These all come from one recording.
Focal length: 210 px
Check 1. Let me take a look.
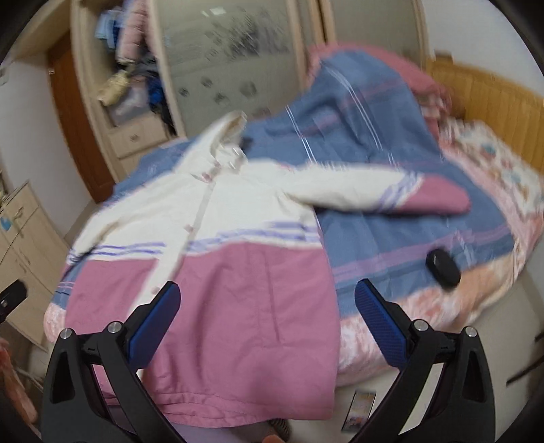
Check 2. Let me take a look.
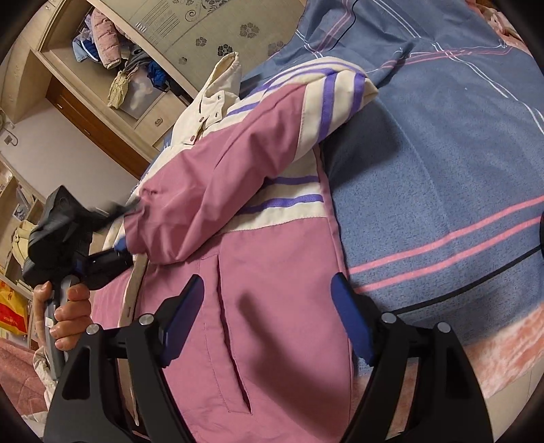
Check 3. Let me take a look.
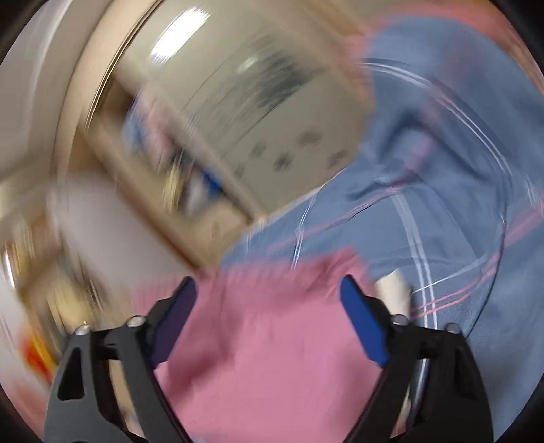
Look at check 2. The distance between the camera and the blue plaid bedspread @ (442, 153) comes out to 12 centimetres.
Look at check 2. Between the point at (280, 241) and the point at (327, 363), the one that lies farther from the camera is the point at (280, 241).
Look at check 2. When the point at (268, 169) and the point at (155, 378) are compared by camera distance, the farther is the point at (268, 169).
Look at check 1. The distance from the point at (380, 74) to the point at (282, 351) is 87 centimetres.
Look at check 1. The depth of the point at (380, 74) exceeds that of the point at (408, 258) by 25 centimetres.
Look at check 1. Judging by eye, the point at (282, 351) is 22 centimetres from the camera.
